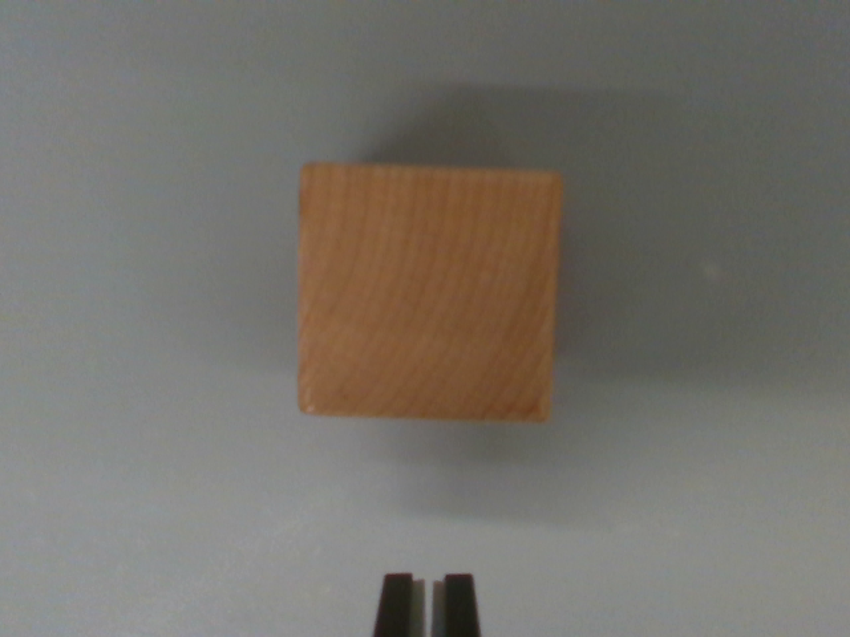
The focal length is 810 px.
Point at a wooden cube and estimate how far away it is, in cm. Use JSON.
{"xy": [429, 264], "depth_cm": 13.6}
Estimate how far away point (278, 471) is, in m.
0.184
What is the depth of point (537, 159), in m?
0.176
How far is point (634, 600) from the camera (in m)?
0.186
